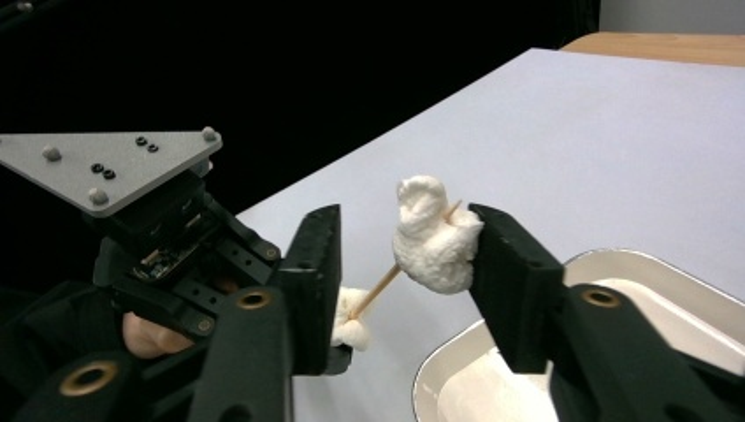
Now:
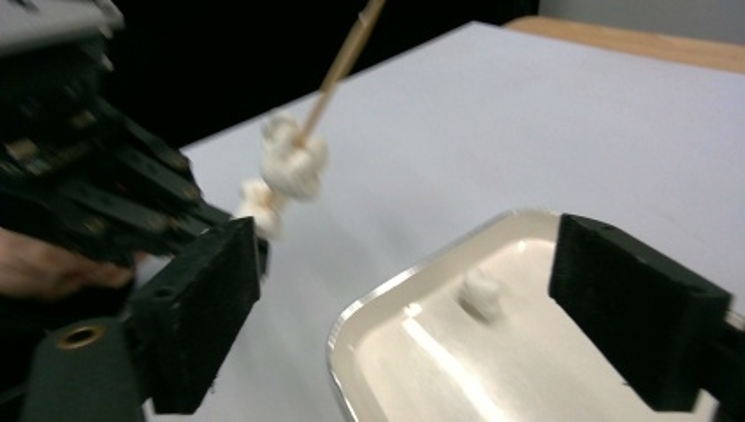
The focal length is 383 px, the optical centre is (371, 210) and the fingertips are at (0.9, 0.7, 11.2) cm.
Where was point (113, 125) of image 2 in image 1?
[216, 221]
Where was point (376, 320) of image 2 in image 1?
[456, 366]
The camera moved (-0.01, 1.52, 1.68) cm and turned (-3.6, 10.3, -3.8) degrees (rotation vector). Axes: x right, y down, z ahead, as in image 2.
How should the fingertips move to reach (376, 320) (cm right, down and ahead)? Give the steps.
Match in image 1: (456, 366)
Lens distortion: small
With the camera's turn undone = (456, 366) rotated by (3.6, -10.3, 3.8) degrees = (375, 339)
Disparity in y = 339 - 320 = 19 px
Pixels from centre = 339 - 210 = 129 px
Depth = (focal length * move down - pixels from centre * move ahead) / disparity = (383 * 1.52 - 129 * 1.68) / 19 = (582.16 - 216.72) / 19 = 365.44 / 19 = 19.2 cm
Right of the camera = (x - centre x) * depth / focal length = (376 - 371) * 19.2 / 383 = 0.3 cm
Down from the camera = (y - centre y) * depth / focal length = (320 - 210) * 19.2 / 383 = 5.5 cm
Offset = (right, down, depth) - fingertips = (0.3, 5.5, 19.2) - (0.9, 0.7, 11.2) = (-0.6, 4.8, 8.0) cm
Between the fingers? no
